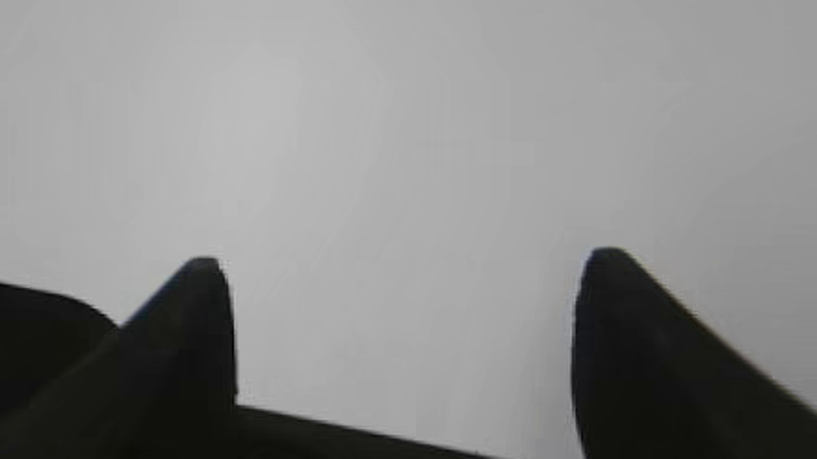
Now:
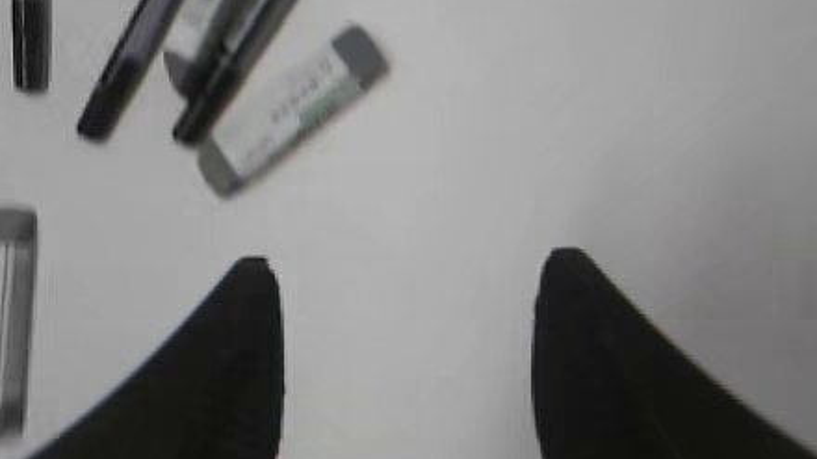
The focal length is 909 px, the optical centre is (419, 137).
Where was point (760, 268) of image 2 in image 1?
out of view
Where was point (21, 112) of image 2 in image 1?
out of view
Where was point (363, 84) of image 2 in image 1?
out of view
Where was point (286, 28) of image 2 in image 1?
out of view
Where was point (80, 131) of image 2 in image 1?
out of view
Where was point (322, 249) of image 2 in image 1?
out of view
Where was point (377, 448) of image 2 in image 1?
out of view
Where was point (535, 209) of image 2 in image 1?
out of view
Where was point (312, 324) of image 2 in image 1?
out of view
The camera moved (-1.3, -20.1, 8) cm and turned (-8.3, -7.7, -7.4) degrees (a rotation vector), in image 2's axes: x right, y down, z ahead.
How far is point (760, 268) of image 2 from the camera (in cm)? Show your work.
In image 1: out of view, so can't triangulate
Depth ≈ 24.0 cm
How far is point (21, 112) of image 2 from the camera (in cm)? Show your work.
In image 1: out of view, so can't triangulate
Depth ≈ 27.4 cm
